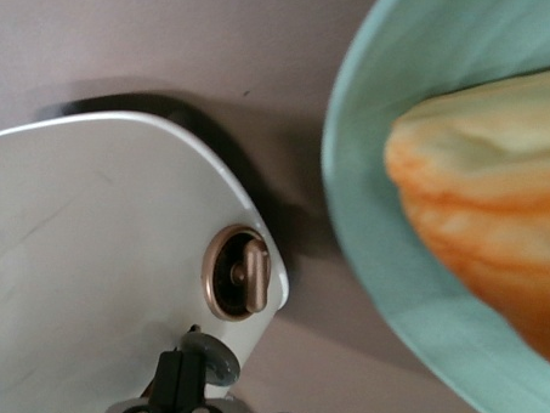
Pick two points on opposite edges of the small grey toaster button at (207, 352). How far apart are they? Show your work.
Actual size ~ 2.3 cm
Edges: (191, 331), (232, 384)
Size in the image = sqrt((232 - 191)**2 + (384 - 331)**2) = 67 px
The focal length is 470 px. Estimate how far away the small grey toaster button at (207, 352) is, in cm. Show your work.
Distance = focal length * actual size / size in the image = 470 * 2.3 / 67 = 16.1 cm
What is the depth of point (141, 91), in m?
0.224
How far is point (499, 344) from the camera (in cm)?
15.8
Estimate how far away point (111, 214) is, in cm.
17.7
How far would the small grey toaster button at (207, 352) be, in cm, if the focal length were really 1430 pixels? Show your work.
Distance = focal length * actual size / size in the image = 1430 * 2.3 / 67 = 49.1 cm
